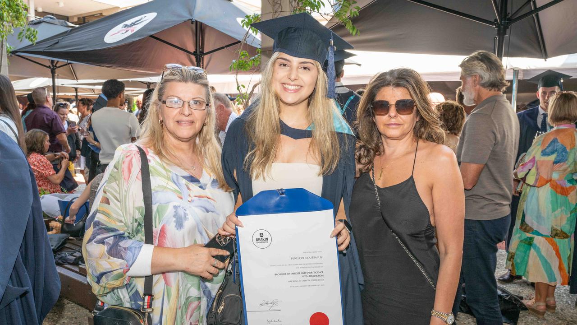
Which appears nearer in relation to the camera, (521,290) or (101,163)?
(521,290)

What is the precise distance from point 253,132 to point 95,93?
74.5 ft

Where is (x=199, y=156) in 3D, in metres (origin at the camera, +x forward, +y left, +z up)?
(2.10, 0.46, 0.03)

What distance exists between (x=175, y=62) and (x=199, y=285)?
19.8ft

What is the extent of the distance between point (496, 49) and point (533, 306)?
2.71m

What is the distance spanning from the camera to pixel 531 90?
33.3 ft

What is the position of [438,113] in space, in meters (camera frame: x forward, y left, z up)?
(2.11, -0.77, 0.25)

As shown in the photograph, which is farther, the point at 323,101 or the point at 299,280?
the point at 323,101

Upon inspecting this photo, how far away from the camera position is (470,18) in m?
4.82

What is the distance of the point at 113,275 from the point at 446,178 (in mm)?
1506

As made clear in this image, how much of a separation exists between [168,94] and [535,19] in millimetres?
5658

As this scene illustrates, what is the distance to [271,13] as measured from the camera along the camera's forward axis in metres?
3.12

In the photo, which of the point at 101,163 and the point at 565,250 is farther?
the point at 101,163

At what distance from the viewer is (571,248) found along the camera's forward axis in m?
4.12

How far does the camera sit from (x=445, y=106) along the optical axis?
425 cm

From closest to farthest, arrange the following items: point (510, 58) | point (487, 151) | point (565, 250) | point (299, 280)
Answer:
point (299, 280) → point (487, 151) → point (565, 250) → point (510, 58)

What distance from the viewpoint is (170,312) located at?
71.2 inches

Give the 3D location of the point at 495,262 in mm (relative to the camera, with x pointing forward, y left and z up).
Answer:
(3215, -1620, -778)

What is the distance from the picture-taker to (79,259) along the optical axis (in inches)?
168

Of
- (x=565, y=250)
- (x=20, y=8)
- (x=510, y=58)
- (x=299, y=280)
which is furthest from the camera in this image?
(x=510, y=58)

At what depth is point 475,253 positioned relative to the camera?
3164mm

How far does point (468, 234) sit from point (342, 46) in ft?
6.20

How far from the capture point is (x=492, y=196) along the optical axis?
10.4ft
